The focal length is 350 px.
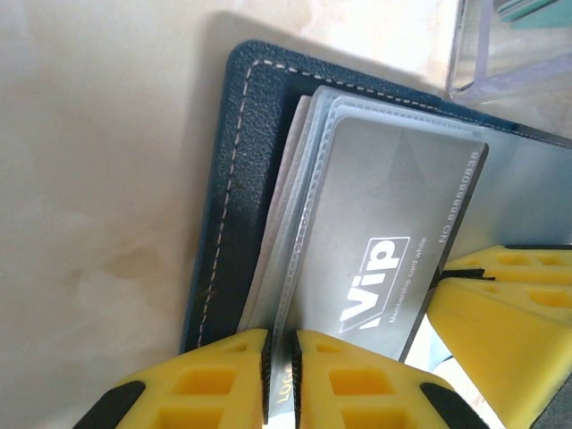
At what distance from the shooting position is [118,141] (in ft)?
0.20

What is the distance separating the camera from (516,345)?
8.9 cm

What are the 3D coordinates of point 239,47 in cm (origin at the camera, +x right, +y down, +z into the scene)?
(-0.7, -3.0, 6.1)

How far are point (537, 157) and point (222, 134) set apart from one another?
122mm

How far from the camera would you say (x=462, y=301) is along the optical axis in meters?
0.11

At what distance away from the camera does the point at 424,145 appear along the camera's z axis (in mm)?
85

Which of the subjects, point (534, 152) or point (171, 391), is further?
point (534, 152)

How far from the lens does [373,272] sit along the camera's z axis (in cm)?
9.4

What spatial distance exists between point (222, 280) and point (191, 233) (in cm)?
1.2

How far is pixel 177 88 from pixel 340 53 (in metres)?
0.04

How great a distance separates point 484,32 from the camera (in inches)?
3.62

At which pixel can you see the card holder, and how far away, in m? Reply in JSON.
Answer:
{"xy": [243, 161], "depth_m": 0.068}

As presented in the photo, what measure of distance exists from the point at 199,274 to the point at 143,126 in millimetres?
32

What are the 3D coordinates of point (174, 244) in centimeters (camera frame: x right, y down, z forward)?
(-2.2, 0.6, 7.3)

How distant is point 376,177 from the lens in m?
0.08

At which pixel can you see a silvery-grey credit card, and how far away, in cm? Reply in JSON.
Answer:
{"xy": [393, 206], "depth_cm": 8.8}

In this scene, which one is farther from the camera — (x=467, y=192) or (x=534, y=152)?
(x=534, y=152)

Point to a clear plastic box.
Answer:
[509, 54]

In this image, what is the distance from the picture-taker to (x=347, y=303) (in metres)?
0.09

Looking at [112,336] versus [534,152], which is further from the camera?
[534,152]
